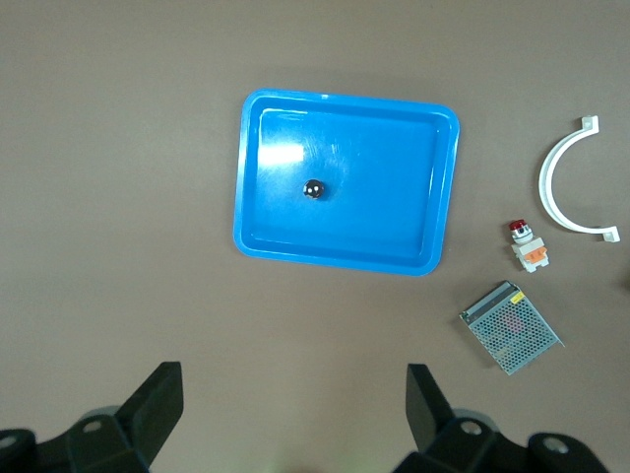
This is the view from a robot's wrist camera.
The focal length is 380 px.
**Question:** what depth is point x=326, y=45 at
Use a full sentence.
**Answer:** The camera is separated from point x=326, y=45 by 593 millimetres.

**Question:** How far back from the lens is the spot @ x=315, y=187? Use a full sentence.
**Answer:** The camera is separated from the spot @ x=315, y=187 by 576 millimetres.

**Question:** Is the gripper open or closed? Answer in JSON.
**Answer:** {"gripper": "open"}

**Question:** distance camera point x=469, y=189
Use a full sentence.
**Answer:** In this image, the depth of point x=469, y=189 is roughly 612 millimetres.

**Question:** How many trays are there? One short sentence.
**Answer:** There is one tray.

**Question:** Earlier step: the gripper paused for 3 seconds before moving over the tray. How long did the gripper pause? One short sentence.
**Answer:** The gripper paused for 3 seconds.

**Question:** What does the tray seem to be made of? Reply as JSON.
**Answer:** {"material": "plastic"}

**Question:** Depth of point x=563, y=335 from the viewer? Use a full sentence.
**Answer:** The estimated depth of point x=563, y=335 from the camera is 637 millimetres.

